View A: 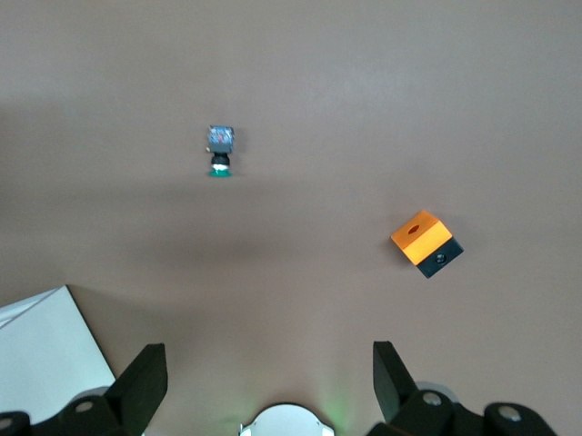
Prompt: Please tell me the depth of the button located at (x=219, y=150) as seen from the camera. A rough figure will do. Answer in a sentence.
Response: I'd estimate 55 cm.

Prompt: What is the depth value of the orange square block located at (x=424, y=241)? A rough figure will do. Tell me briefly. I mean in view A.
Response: Maybe 53 cm.

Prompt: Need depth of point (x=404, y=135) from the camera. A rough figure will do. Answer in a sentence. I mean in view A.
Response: The depth is 56 cm.

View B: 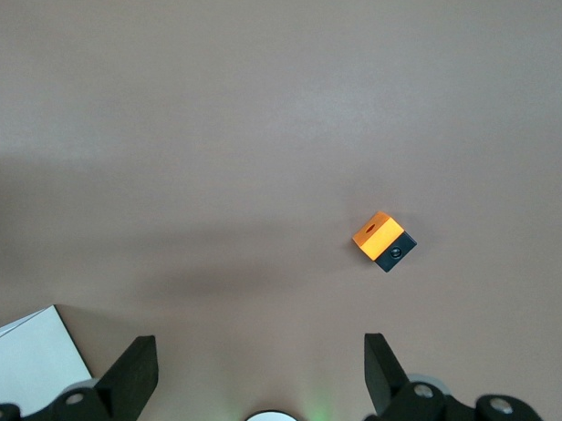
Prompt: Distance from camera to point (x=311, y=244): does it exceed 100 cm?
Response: No

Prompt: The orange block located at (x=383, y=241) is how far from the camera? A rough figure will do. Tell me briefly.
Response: Looks like 58 cm.

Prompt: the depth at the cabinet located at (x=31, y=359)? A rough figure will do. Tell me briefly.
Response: About 58 cm from the camera.

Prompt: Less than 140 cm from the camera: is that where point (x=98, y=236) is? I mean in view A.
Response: Yes

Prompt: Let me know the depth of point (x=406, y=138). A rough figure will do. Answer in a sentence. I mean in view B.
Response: It's roughly 62 cm from the lens.

